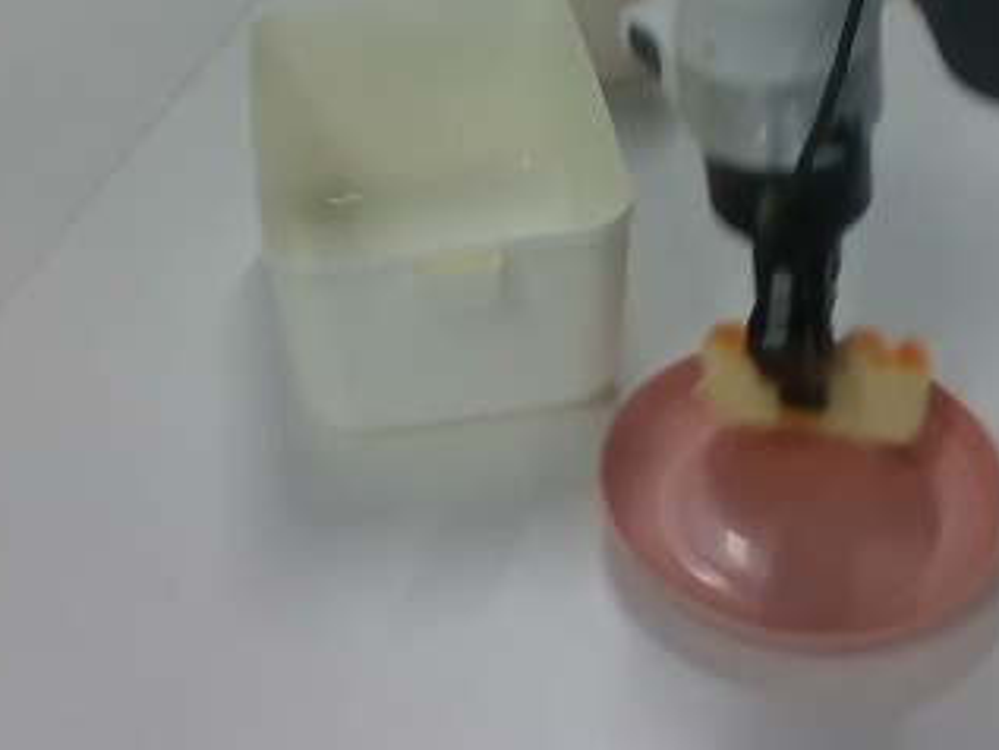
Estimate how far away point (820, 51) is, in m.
0.769
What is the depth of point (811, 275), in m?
0.875
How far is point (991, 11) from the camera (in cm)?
68.0
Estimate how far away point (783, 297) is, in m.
0.856
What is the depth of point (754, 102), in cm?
78.3
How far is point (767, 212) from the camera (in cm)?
83.0
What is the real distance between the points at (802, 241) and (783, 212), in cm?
1.8
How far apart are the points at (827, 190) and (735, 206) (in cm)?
4.1
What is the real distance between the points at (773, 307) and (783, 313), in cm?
0.5
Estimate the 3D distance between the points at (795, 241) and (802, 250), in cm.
0.6
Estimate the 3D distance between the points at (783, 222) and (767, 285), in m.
0.040
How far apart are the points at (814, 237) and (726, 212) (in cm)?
4.0
